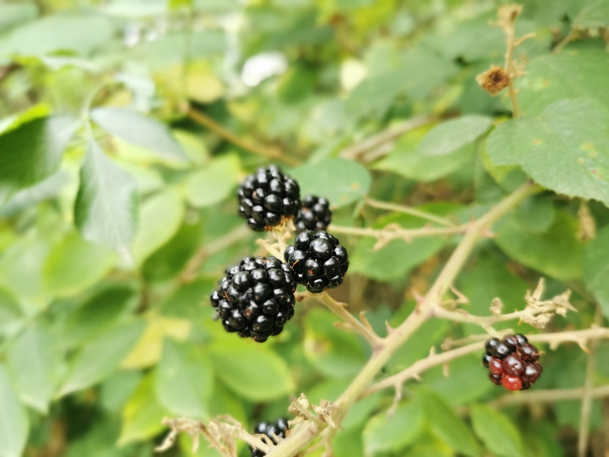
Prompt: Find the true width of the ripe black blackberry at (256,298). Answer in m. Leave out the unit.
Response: 0.020

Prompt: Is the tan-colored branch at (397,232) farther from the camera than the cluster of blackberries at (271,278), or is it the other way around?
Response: tan-colored branch

